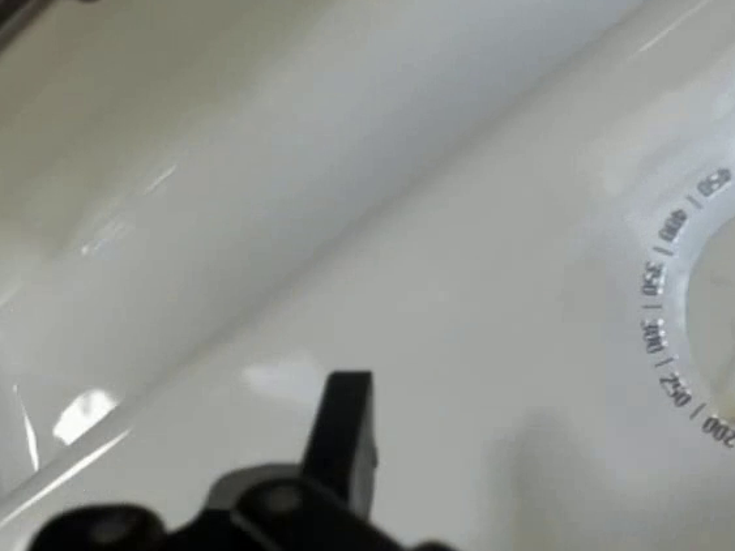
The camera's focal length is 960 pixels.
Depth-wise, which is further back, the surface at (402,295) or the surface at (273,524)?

The more distant is the surface at (402,295).

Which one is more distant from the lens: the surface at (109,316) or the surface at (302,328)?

It would be the surface at (109,316).

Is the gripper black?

Yes, the gripper is black.

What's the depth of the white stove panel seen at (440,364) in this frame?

I'd estimate 0.236 m.

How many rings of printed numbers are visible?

There is one ring of printed numbers, partly in view.

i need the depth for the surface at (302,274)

About 0.258 m from the camera.

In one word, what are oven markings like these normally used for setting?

Temperature

